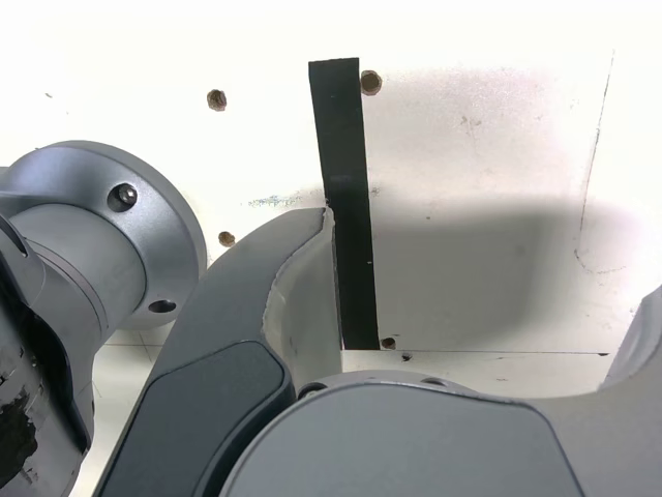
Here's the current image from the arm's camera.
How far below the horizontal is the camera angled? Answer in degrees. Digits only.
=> 59
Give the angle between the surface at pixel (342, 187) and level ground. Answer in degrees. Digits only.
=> 0
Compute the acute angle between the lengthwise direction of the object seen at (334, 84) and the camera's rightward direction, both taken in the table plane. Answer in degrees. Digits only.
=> 83
